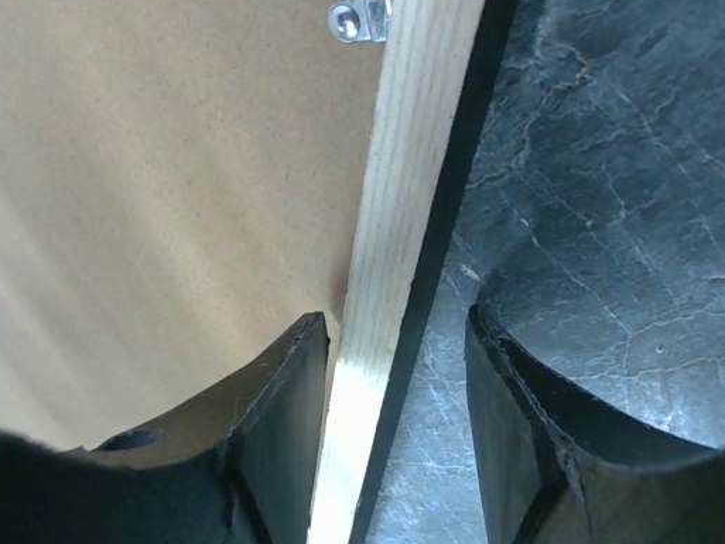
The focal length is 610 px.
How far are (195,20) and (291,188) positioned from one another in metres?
0.043

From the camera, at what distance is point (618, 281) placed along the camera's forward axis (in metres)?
0.125

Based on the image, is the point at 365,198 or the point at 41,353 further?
the point at 41,353

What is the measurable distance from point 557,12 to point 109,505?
0.099 m

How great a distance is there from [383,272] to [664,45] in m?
0.073

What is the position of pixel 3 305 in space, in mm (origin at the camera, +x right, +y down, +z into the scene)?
(-163, 15, 289)

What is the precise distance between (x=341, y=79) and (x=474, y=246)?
0.047 meters

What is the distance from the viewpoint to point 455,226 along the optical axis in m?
0.138

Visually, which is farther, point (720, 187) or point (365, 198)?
point (365, 198)

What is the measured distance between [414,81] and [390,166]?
0.019 metres

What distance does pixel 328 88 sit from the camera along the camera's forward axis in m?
0.130

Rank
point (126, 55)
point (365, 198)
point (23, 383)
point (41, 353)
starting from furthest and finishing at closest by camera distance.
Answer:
point (23, 383)
point (41, 353)
point (126, 55)
point (365, 198)

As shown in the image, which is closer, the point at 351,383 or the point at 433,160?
the point at 433,160

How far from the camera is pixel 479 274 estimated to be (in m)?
0.142

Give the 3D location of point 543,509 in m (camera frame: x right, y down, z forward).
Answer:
(0.020, 0.026, 0.067)

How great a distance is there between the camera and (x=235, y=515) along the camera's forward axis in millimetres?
68

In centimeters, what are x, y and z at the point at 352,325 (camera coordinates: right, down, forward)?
(-0.2, 1.3, 15.4)

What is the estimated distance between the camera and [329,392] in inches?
7.06

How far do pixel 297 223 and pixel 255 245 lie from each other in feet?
0.065

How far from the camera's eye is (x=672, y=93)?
10.0cm

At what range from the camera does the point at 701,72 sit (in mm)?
96

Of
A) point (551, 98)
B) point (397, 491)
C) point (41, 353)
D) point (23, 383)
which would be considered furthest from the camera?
point (23, 383)

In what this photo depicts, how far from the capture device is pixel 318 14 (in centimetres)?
12.0
